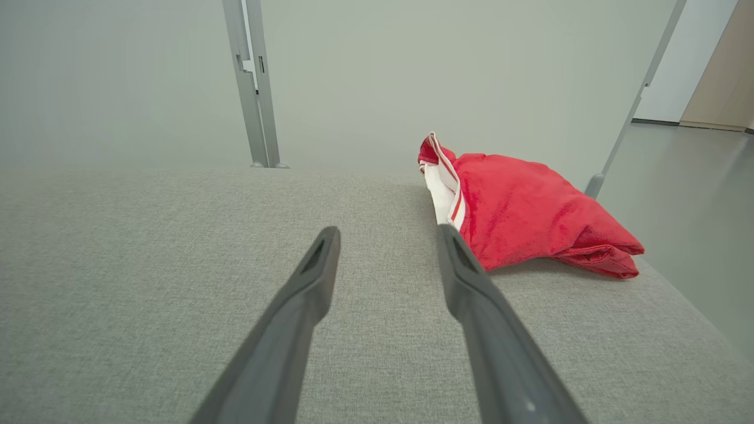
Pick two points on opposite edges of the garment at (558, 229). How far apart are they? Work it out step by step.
Real size ≈ 20.9 cm
Edge pixels: (430, 192), (641, 253)
Apparent size = √((641 - 430)² + (253 - 192)²) = 220 px
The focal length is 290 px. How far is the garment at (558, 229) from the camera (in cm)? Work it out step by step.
Depth = focal length × real size / apparent size = 290 × 20.9 / 220 = 27.6 cm
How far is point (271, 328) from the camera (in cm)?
6.8
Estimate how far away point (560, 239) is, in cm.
26.6
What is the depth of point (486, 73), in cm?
69.3
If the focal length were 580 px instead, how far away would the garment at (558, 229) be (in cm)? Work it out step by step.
Depth = focal length × real size / apparent size = 580 × 20.9 / 220 = 55.1 cm
